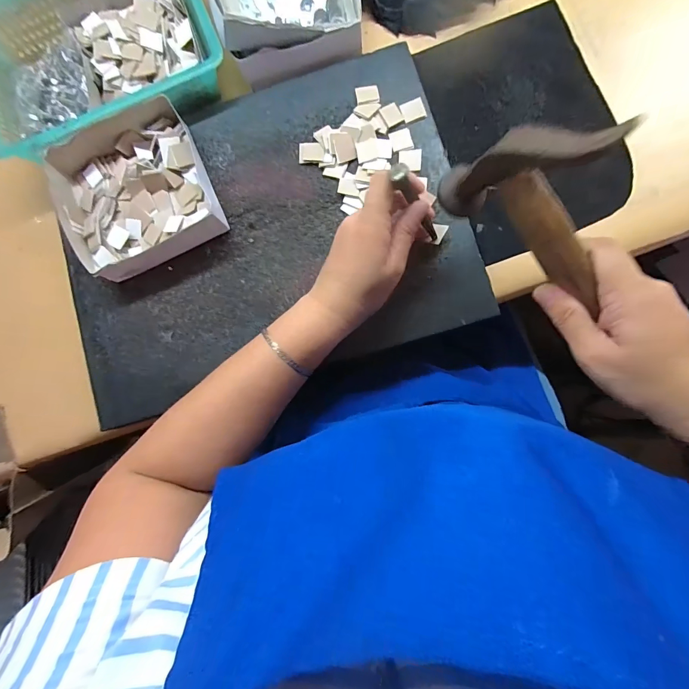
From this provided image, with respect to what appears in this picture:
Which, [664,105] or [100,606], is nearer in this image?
[100,606]

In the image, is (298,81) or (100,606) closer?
(100,606)

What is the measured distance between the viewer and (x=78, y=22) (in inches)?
15.20

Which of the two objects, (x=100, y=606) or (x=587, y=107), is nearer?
(x=100, y=606)

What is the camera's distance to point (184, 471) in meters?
0.26

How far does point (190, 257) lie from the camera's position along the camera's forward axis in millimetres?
360

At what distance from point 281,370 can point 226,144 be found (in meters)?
0.25

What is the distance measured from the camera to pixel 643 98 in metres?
0.36

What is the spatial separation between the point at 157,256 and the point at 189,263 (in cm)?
2.9

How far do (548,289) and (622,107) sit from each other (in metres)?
0.27

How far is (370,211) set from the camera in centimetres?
27.2

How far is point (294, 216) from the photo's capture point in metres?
0.36

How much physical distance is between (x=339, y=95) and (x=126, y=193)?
0.24 metres

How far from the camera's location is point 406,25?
1.250 feet

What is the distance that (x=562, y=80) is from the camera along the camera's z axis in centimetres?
37.0

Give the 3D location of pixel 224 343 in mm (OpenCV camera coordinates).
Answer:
(-116, -1, 345)

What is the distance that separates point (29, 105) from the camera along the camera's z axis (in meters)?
0.34

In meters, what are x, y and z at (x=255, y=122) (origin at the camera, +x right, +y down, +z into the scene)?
(-0.092, -0.230, 0.367)

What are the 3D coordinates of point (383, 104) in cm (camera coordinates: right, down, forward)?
(3.9, -24.0, 35.5)

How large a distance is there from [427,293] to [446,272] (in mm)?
27

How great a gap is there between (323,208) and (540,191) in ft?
0.66
